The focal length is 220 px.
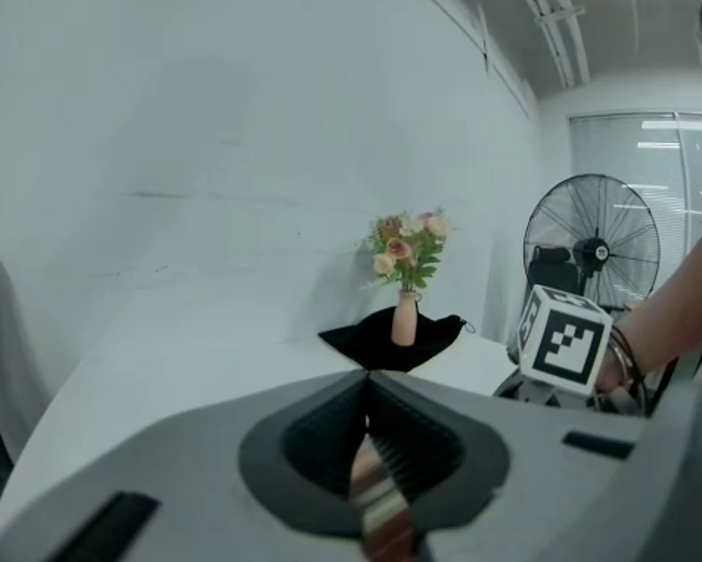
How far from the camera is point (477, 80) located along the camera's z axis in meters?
0.764

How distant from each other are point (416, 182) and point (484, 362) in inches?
21.78

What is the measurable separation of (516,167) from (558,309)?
1595 millimetres

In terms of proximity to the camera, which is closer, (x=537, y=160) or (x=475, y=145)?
(x=475, y=145)

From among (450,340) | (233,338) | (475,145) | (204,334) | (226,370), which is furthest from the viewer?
(475,145)

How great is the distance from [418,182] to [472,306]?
70.6 centimetres

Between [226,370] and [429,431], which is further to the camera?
[226,370]

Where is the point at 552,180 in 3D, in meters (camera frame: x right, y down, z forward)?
(1.982, -0.968, 1.557)

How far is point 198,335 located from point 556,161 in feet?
9.371

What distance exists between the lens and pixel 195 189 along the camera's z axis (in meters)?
0.352

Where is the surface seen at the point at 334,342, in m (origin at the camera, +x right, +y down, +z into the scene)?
(-0.040, 0.143, 0.507)

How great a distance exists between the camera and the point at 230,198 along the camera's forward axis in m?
0.390

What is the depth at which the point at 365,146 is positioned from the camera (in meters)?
0.521

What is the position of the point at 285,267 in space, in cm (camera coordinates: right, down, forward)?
(-14.4, -2.8, 48.2)

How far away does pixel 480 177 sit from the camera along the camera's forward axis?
2.855ft

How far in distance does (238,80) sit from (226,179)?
215 millimetres

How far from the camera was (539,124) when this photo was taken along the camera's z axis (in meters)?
1.481

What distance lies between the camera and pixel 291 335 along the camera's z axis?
521 mm

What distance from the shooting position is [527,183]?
51.52 inches

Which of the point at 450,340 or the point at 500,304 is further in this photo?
the point at 500,304

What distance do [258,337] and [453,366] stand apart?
0.428 metres

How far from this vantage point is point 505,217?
1105 millimetres

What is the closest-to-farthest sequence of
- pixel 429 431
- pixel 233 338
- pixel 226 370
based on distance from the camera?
pixel 429 431 < pixel 226 370 < pixel 233 338
